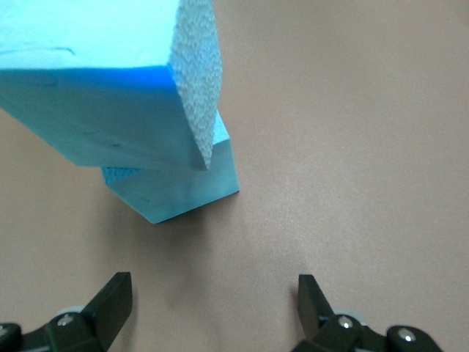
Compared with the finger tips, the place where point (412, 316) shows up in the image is lower.
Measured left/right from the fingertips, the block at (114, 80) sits 2.0 centimeters left.
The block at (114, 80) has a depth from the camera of 7.1 centimeters.
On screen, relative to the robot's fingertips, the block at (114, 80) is higher.
